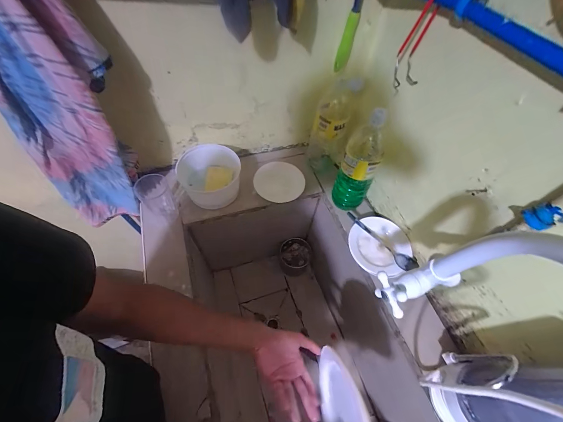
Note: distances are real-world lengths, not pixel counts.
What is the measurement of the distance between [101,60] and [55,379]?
0.503 metres

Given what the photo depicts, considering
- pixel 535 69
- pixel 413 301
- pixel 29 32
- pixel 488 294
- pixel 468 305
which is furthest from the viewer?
pixel 413 301

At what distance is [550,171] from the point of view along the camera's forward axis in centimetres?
32.9

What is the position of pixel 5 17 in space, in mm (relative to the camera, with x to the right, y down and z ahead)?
(-379, -266, 353)

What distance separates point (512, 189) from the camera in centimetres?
37.6

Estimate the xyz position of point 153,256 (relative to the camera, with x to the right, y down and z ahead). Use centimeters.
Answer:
(-36.6, 13.1, 73.2)

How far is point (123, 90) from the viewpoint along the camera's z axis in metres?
0.612

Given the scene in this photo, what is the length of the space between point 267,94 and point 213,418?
2.764 feet

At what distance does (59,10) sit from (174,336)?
1.743 feet

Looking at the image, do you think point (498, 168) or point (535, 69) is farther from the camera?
point (498, 168)

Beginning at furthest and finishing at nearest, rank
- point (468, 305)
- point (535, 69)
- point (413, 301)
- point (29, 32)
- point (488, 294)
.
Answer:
point (413, 301) > point (468, 305) > point (488, 294) > point (29, 32) > point (535, 69)

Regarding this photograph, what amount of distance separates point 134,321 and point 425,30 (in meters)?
0.650

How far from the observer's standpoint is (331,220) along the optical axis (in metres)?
0.757

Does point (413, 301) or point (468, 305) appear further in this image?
point (413, 301)

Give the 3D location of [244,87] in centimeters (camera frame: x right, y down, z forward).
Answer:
(-10.9, -36.6, 75.9)

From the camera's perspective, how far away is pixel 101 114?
479 mm

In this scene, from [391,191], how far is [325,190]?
0.190 m

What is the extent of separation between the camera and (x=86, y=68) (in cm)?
44.4

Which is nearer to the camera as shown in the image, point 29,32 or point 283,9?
point 29,32

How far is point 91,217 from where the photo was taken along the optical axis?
70.2 centimetres

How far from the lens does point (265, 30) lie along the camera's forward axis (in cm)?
51.3

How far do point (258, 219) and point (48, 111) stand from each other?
51.7cm

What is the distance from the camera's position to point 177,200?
72.1 centimetres
